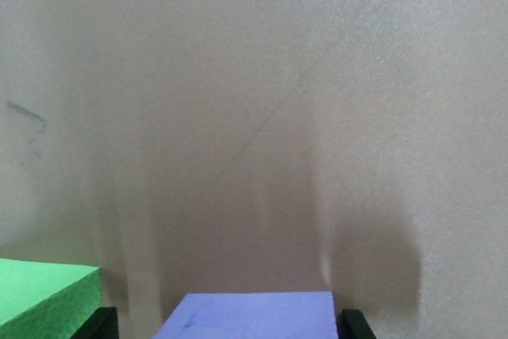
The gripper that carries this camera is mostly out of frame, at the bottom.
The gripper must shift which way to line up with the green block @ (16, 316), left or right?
Left.
